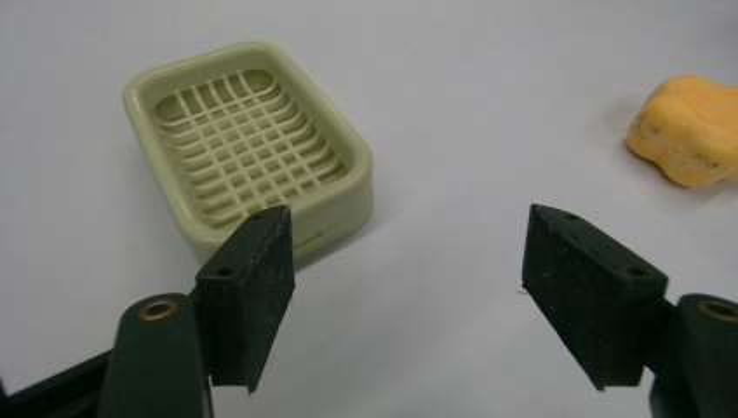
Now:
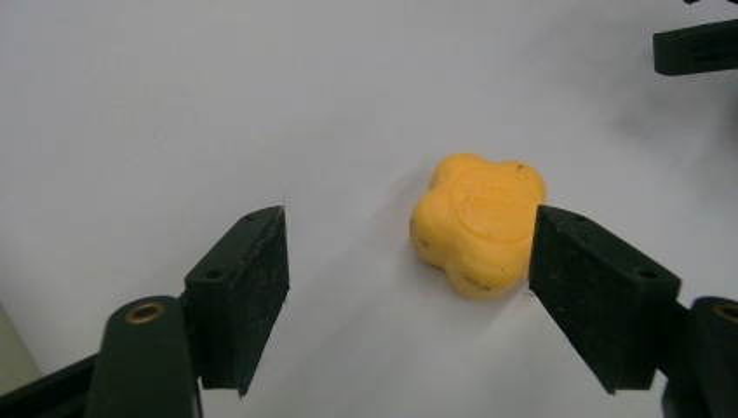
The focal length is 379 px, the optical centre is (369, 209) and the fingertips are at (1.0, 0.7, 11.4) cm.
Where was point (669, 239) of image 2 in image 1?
out of view
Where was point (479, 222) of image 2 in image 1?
[713, 113]
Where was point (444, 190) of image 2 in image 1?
[677, 93]
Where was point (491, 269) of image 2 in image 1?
[724, 146]
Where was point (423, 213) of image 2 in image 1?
[659, 106]
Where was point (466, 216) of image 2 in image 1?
[701, 109]
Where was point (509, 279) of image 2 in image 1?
[737, 159]
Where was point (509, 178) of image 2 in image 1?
[733, 94]
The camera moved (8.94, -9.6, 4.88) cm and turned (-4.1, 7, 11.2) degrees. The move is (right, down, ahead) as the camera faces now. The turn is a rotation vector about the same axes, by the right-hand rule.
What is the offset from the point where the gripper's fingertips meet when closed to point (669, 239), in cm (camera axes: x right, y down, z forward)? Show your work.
Match in image 1: out of view, so can't triangulate
Estimated depth ≈ 18.9 cm
Right of the camera = (x - centre x) × depth / focal length = (669 - 369) × 18.9 / 379 = 15.0 cm
Down from the camera = (y - centre y) × depth / focal length = (239 - 209) × 18.9 / 379 = 1.5 cm
Offset = (right, down, depth) - fingertips = (15.0, 1.5, 18.9) - (1.0, 0.7, 11.4) = (14.0, 0.8, 7.5) cm
Would the fingertips close on that exact spot? no
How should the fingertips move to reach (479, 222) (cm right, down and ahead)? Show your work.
Match in image 1: (713, 113)
Lens distortion: small
Without the rotation = (713, 113) rotated by (4.1, -7, -11.2) degrees = (619, 37)
Parallax in y = 37 - 222 = -185 px
Pixels from centre = 37 - 209 = -172 px
Depth = (focal length × move down - pixels from centre × move ahead) / parallax = (379 × (-9.6) - (-172) × 4.88) / (-185) = (-3638.4 - (-839.36)) / (-185) = -2799.04 / (-185) = 15.1 cm
Right of the camera = (x - centre x) × depth / focal length = (479 - 369) × 15.1 / 379 = 4.4 cm
Down from the camera = (y - centre y) × depth / focal length = (222 - 209) × 15.1 / 379 = 0.5 cm
Offset = (right, down, depth) - fingertips = (4.4, 0.5, 15.1) - (1.0, 0.7, 11.4) = (3.4, -0.2, 3.7) cm
Would the fingertips close on that exact spot? no
